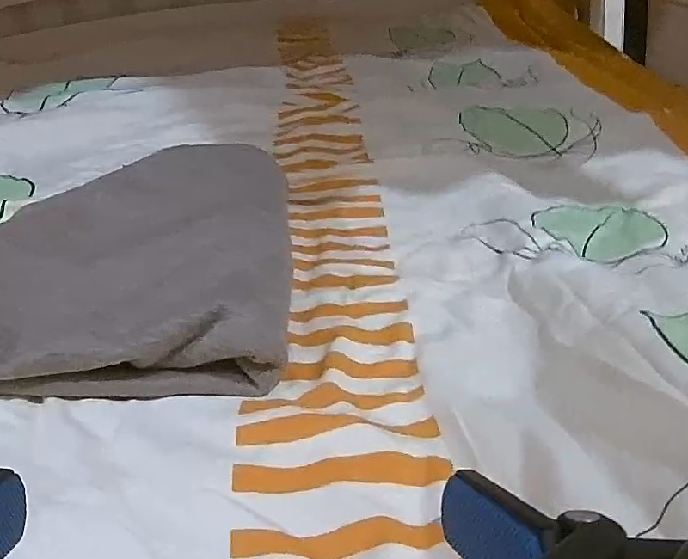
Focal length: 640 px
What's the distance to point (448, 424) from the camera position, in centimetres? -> It's 29 centimetres away.
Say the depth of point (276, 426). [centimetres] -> 29 centimetres from the camera.
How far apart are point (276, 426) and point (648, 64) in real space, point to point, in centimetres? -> Close to 99 centimetres.
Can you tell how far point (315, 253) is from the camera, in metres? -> Around 0.46 metres.
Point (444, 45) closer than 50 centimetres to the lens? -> no
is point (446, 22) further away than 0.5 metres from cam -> yes
